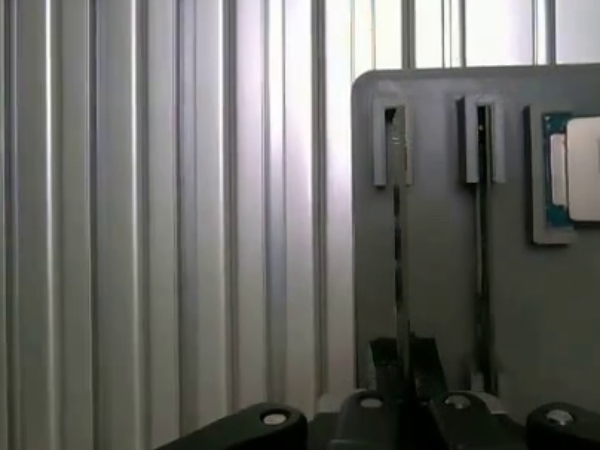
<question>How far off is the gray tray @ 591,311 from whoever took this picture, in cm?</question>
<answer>24.0 cm.</answer>
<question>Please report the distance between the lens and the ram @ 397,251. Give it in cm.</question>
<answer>24.8 cm.</answer>
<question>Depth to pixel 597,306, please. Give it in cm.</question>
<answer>24.0 cm.</answer>
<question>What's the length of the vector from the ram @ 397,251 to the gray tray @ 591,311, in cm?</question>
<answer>8.6 cm.</answer>
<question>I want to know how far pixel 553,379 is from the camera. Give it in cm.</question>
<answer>24.4 cm.</answer>
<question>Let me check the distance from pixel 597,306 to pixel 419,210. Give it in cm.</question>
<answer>8.6 cm.</answer>
